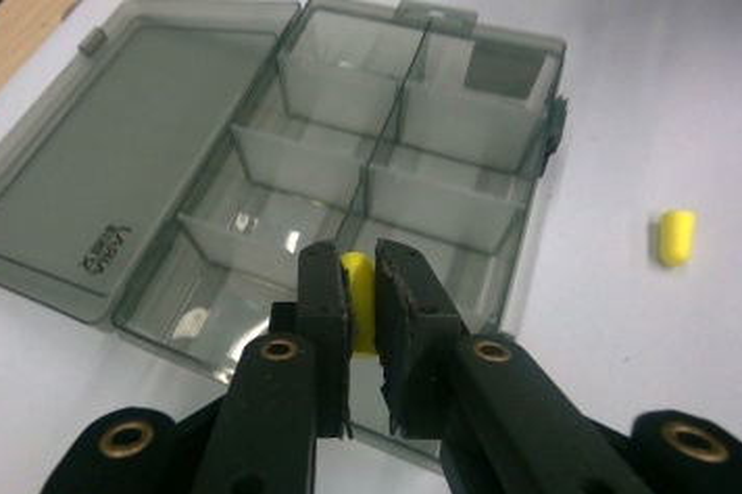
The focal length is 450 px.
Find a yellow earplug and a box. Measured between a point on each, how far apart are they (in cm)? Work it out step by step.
Yellow earplug: at (676, 221), depth ≈ 19.9 cm
Box: at (244, 130), depth ≈ 19.8 cm
Difference in the image plane ≈ 19.5 cm
Depth difference = 19.9 − 19.8 = 0.1 cm
Total distance = √(difference in the image plane² + depth difference²) = √(19.5² + 0.1²) = 19.5 cm
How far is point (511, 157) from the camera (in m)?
0.218
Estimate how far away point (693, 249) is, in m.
0.204
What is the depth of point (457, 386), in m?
0.065
